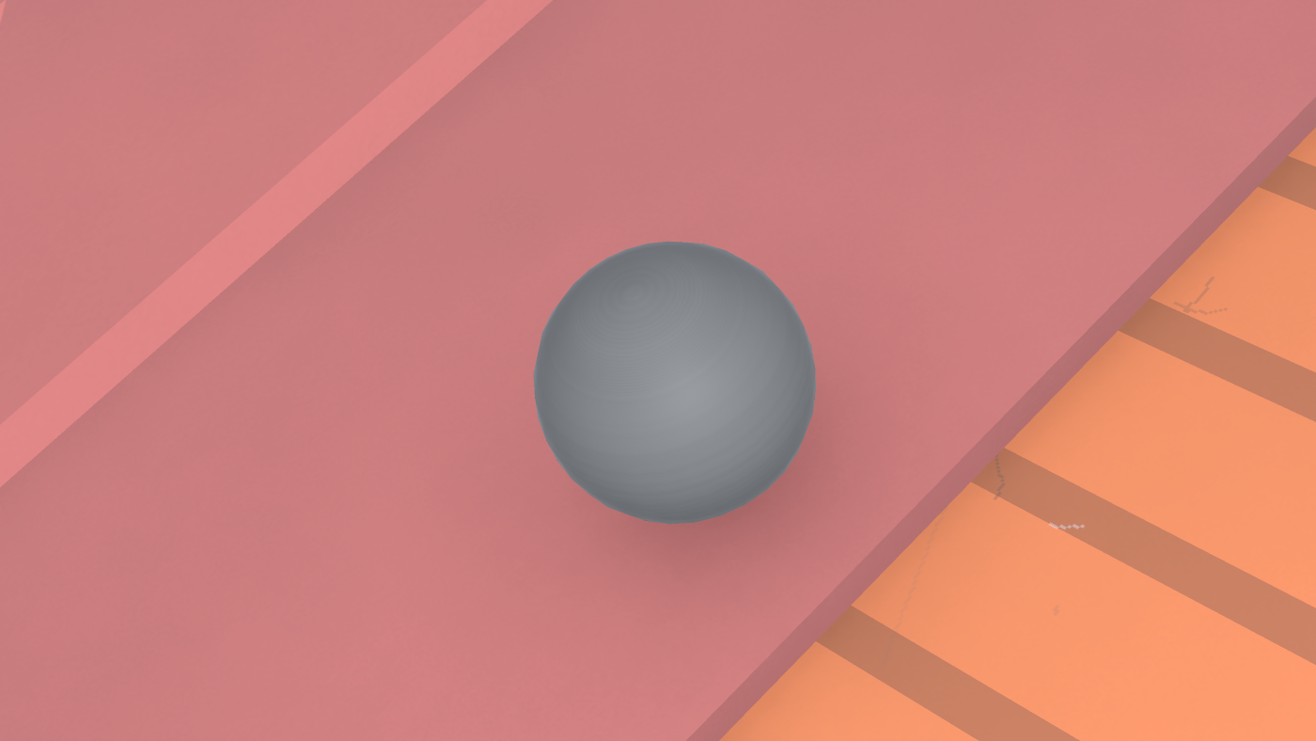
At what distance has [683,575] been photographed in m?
0.39

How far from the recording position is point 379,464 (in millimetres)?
424

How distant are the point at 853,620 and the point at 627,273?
0.06m

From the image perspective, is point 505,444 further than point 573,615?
Yes

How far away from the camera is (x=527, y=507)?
40.8 centimetres

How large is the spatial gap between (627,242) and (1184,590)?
0.404 ft

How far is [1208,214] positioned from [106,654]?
0.20m

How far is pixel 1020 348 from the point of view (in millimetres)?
398

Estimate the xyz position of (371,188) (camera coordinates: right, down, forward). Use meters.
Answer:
(-0.054, -0.034, 0.469)

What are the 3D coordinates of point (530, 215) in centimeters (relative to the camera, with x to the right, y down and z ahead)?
(-2.3, -2.8, 45.1)

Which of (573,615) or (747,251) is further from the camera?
(747,251)

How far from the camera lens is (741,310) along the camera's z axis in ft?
1.21

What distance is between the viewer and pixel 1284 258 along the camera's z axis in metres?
0.40

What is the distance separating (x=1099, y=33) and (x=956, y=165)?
0.121 ft

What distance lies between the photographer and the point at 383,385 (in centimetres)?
43.6

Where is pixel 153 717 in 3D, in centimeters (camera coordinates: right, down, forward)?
(-8.2, 5.6, 40.4)

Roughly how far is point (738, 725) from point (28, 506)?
144mm

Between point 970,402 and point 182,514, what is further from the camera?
point 182,514

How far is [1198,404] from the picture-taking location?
389 mm

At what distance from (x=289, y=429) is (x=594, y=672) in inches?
3.32

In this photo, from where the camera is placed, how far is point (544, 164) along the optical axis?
0.46 meters
